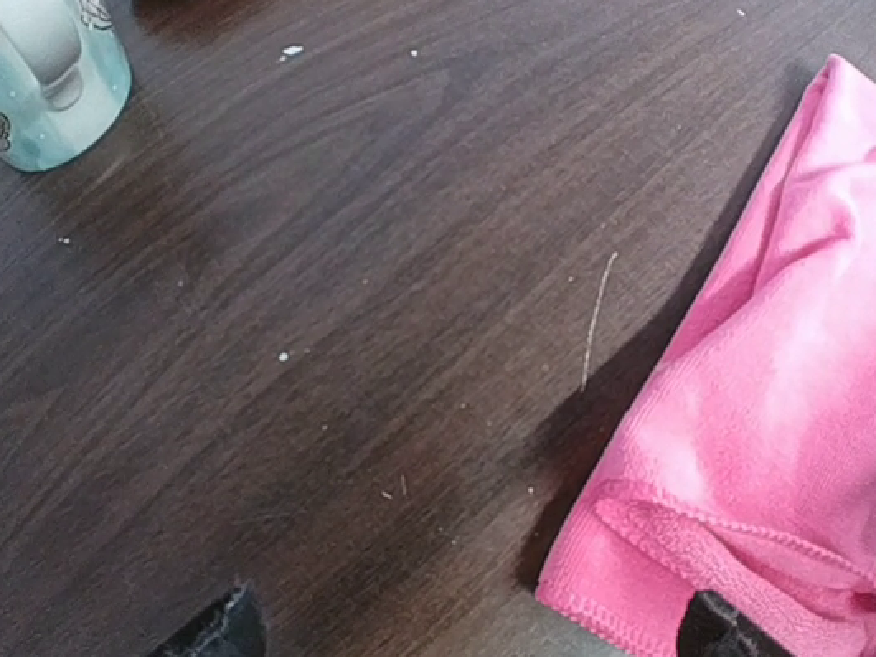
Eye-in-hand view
Laying a cloth over one half of the frame, right or left, which half leaves the shell-print mug at (25, 58) covered?
Answer:
left
Is a right pan the correct fix for the pink towel at (802, 410) being off-centre?
Answer:
yes
